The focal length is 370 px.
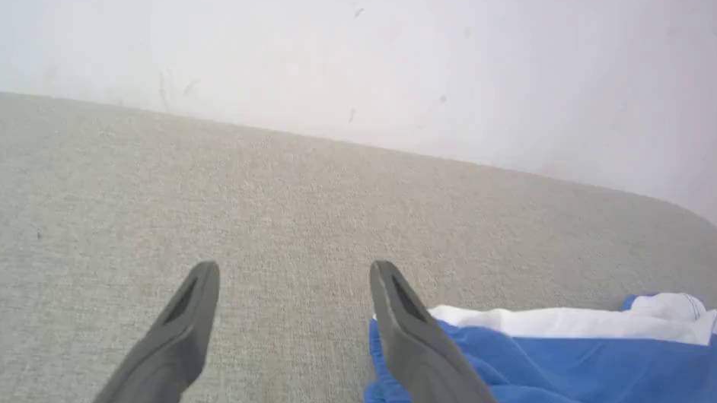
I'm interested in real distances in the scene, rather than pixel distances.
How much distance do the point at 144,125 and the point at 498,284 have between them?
353 millimetres

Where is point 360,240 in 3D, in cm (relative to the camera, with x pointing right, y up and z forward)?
(0.1, -3.0, 28.1)

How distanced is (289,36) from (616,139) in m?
0.555

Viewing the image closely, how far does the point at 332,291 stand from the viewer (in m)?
0.232

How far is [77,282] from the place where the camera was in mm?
186

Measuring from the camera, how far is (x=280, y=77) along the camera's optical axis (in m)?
0.525

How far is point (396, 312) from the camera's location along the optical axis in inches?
3.41

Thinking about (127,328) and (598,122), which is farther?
(598,122)

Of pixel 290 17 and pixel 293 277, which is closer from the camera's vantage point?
pixel 293 277

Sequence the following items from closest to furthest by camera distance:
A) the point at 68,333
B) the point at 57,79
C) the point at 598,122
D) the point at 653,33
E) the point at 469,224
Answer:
the point at 68,333, the point at 469,224, the point at 57,79, the point at 653,33, the point at 598,122

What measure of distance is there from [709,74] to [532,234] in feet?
1.686

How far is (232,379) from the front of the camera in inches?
6.72

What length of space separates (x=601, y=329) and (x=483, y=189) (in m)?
0.216

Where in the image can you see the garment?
(584, 394)

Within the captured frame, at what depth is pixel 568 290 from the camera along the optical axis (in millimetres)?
304

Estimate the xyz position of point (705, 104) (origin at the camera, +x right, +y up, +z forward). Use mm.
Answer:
(558, 155, 667)

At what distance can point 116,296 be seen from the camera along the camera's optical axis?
0.186 metres

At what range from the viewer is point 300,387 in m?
0.178
